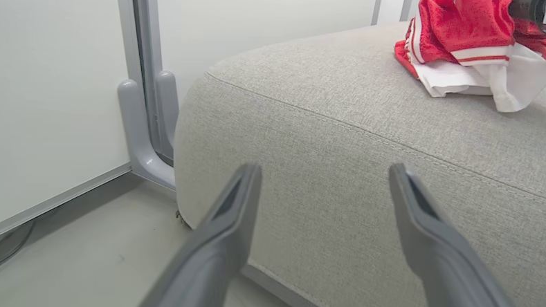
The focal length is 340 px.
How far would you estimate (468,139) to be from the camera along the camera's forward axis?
0.876 ft

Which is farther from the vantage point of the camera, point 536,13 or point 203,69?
point 203,69

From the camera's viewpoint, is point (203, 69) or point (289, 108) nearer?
point (289, 108)

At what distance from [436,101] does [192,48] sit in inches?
22.05

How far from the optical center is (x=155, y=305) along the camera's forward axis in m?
0.066

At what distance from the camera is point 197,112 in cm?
42.6

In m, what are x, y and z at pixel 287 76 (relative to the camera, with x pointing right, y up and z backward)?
(0.018, 0.087, -0.382)

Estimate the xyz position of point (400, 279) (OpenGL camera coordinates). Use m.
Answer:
(0.117, -0.117, -0.294)

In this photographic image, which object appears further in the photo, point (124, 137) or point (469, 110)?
point (124, 137)

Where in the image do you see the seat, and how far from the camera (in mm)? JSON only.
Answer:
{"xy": [378, 173], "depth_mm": 286}

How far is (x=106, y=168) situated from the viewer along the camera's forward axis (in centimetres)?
67.4

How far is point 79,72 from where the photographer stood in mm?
576

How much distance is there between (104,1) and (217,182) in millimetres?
363

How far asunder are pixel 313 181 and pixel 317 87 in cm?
10.2

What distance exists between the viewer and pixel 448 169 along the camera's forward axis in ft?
0.845

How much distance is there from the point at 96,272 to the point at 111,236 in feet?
0.259

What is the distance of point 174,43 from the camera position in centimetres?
69.8

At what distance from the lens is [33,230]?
0.656 meters
